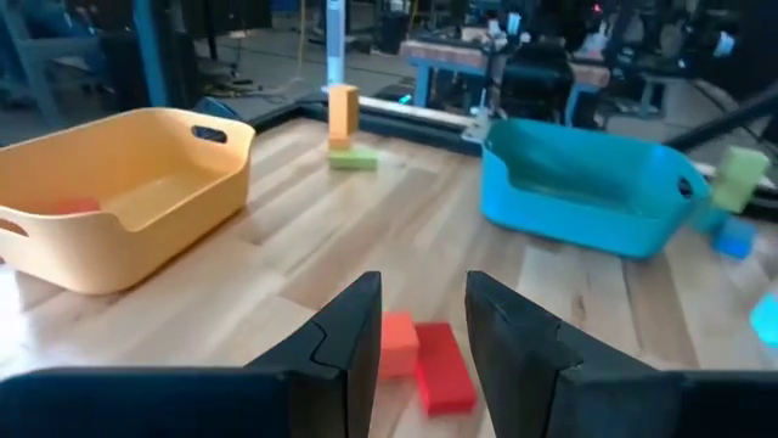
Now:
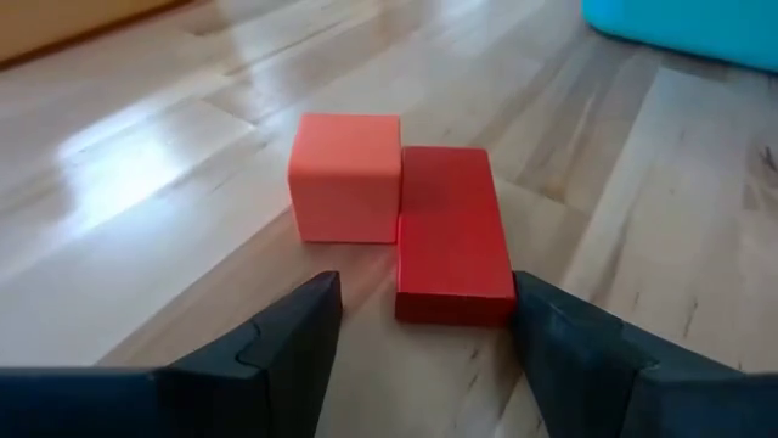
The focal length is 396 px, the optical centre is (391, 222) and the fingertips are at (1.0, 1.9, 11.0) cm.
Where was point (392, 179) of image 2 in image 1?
[415, 348]
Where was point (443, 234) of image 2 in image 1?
[436, 371]
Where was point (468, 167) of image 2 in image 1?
[442, 333]
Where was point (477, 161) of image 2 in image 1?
[446, 329]
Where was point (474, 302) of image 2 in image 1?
[457, 403]
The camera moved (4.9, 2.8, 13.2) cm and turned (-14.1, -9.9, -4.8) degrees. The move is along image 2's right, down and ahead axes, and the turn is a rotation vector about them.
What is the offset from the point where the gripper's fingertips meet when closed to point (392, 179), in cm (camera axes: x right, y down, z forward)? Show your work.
Match in image 1: (415, 348)
Lens distortion: small
Without the rotation = (415, 348) rotated by (14.1, 9.9, 4.8) degrees = (476, 252)
Disparity in x = 476 - 392 = 84 px
Pixels from centre = 476 - 391 = 85 px
Depth = (focal length * move right - pixels from centre * move ahead) / disparity = (396 * 4.9 - 85 * 13.2) / 84 = (1940.4 - 1122) / 84 = 818.4 / 84 = 9.7 cm
Right of the camera = (x - centre x) * depth / focal length = (392 - 391) * 9.7 / 396 = 0.0 cm
Down from the camera = (y - centre y) * depth / focal length = (179 - 222) * 9.7 / 396 = -1.1 cm
From the fingertips = (right, down, depth) - fingertips = (0.0, -1.1, 9.7) - (1.0, 1.9, 11.0) = (-1.0, -3.0, -1.3) cm
Would closing now pinch that exact spot? no
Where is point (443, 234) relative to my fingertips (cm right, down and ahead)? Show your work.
Match in image 1: (436, 371)
Lens distortion: small
Without the rotation = (436, 371) rotated by (14.1, 9.9, 4.8) degrees = (494, 276)
Disparity in x = 494 - 443 = 51 px
Pixels from centre = 494 - 391 = 103 px
Depth = (focal length * move right - pixels from centre * move ahead) / disparity = (396 * 4.9 - 103 * 13.2) / 51 = (1940.4 - 1359.6) / 51 = 580.8 / 51 = 11.4 cm
Right of the camera = (x - centre x) * depth / focal length = (443 - 391) * 11.4 / 396 = 1.5 cm
Down from the camera = (y - centre y) * depth / focal length = (234 - 222) * 11.4 / 396 = 0.3 cm
From the fingertips = (right, down, depth) - fingertips = (1.5, 0.3, 11.4) - (1.0, 1.9, 11.0) = (0.5, -1.6, 0.4) cm
Would closing now pinch that exact spot? maybe
